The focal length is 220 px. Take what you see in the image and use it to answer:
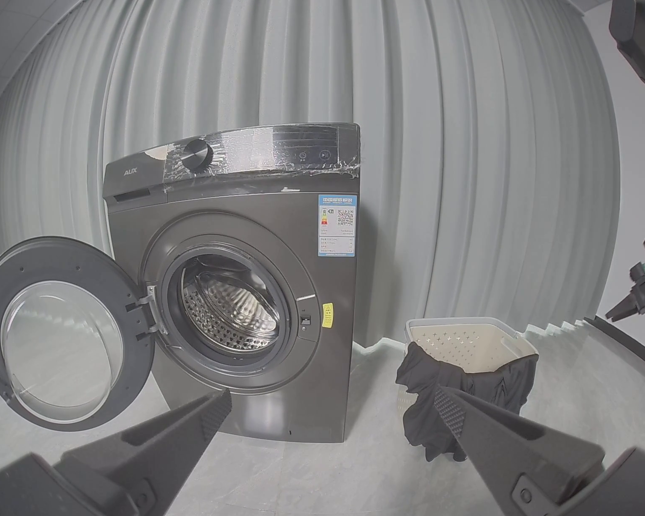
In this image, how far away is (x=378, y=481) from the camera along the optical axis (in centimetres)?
41.9

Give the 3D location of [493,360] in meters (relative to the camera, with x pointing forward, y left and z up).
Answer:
(0.613, -0.626, -0.359)

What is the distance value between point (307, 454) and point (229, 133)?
86.8cm

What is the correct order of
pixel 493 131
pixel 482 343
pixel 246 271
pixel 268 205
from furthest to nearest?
pixel 493 131 > pixel 482 343 > pixel 246 271 > pixel 268 205

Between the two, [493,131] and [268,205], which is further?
[493,131]

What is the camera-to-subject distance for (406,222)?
98.4 centimetres

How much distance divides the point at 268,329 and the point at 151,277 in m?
0.325

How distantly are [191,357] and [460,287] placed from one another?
120.5 centimetres

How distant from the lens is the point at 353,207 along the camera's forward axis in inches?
15.34

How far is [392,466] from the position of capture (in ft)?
1.510

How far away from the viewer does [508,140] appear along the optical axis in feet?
2.610

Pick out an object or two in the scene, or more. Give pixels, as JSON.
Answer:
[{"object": "round door", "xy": [60, 334]}]

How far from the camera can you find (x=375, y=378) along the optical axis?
2.822 ft

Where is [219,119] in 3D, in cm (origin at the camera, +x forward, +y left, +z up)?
(85.6, 45.9, 63.3)

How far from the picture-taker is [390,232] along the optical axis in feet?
3.196

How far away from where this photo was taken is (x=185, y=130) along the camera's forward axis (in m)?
0.846

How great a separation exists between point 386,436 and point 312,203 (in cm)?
75.4

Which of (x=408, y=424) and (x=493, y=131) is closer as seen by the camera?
(x=408, y=424)
